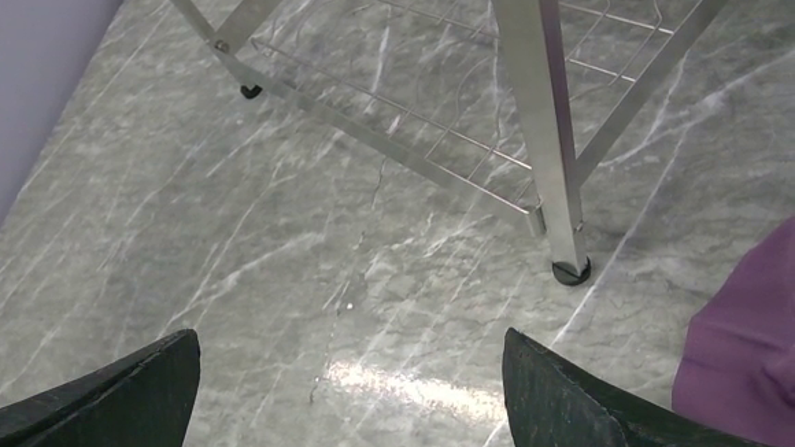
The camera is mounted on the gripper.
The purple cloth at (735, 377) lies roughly 239 millimetres from the fingertips.
